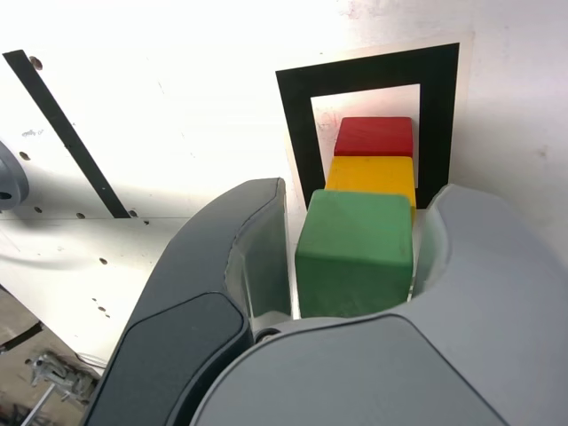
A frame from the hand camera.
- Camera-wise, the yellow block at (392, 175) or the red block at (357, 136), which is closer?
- Should be the yellow block.
